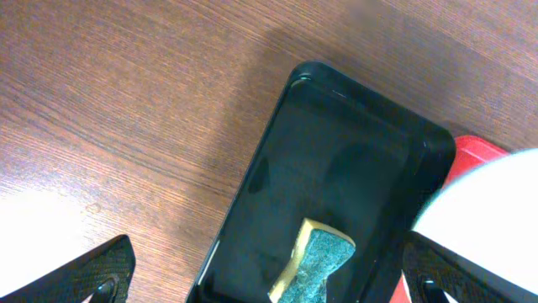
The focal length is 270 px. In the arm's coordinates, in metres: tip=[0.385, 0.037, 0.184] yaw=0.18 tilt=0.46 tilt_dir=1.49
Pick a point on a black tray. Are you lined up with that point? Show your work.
Black tray: at (404, 150)
Where the gripper would land: (244, 183)
Error right in the image ≈ 0.178 m
Error up in the image ≈ 0.036 m
Image right, in the arm's axes = (cos(yaw), sin(yaw)) = (cos(0.18), sin(0.18)) = (0.984, 0.179)
Image up, in the arm's axes = (-sin(yaw), cos(yaw)) = (-0.179, 0.984)
Move = error right × image right + error up × image up = 0.178 × (0.984, 0.179) + 0.036 × (-0.179, 0.984) = (0.169, 0.067) m
Goal = tip + move = (0.385, 0.037) + (0.169, 0.067) = (0.554, 0.104) m
Length of the move = √(0.169² + 0.067²) = 0.182 m
Lined up (within 0.02 m)? 0.182 ≥ 0.02, so no
